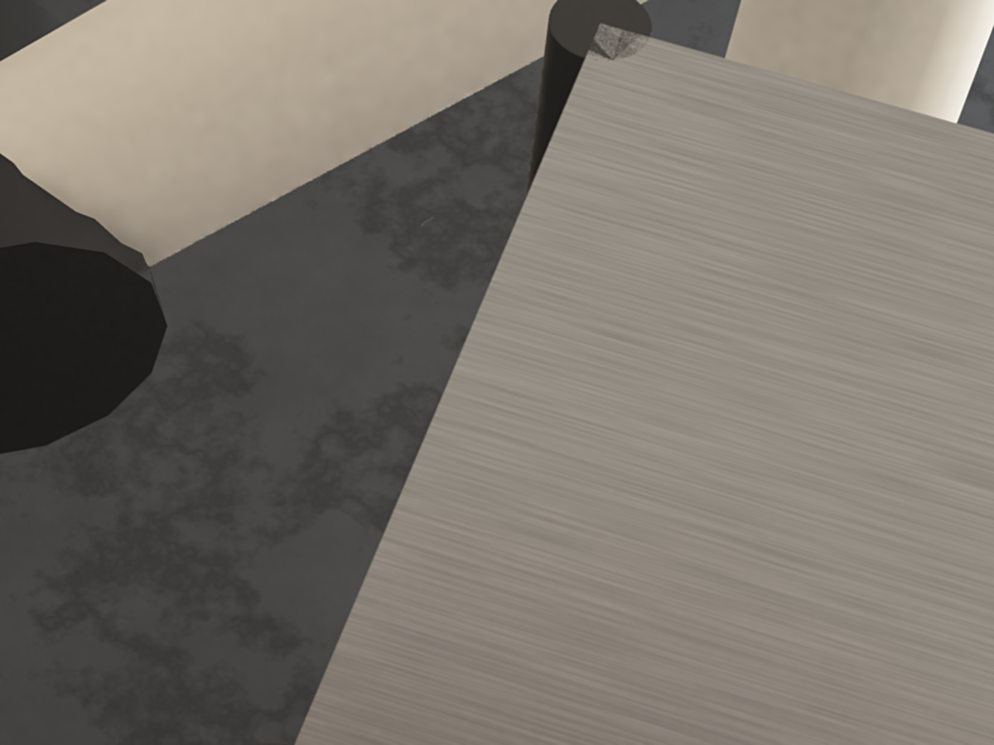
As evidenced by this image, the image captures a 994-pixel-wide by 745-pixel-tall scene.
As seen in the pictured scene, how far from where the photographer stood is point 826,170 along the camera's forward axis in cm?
51.7

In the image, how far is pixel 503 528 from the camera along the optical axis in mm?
463

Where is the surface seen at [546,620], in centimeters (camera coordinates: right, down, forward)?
(0.8, 3.9, 45.3)

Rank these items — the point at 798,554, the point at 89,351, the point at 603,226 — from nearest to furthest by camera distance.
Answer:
the point at 798,554 < the point at 603,226 < the point at 89,351

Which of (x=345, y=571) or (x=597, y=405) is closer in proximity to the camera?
(x=597, y=405)

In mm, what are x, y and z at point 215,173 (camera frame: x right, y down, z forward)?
(-77, -55, 802)

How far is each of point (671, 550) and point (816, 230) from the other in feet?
0.25

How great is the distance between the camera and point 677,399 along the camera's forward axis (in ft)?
1.58

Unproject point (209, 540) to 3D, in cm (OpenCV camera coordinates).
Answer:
(-13.3, 7.8, 135.5)

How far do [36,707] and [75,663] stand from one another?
0.092ft

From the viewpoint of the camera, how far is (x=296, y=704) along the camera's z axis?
4.277ft

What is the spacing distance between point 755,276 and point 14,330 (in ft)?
1.20

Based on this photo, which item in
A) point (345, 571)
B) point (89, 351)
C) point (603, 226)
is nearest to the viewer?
point (603, 226)

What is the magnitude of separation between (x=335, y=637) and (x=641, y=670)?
0.89 metres

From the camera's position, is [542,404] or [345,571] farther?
[345,571]

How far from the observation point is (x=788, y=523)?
46.8 cm

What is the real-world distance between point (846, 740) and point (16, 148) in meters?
0.43

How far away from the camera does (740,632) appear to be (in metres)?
0.45

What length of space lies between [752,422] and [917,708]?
59 mm

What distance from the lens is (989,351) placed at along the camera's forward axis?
0.49m

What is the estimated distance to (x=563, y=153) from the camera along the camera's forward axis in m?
0.52

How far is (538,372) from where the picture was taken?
48.3cm

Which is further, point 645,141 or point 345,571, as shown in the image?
point 345,571
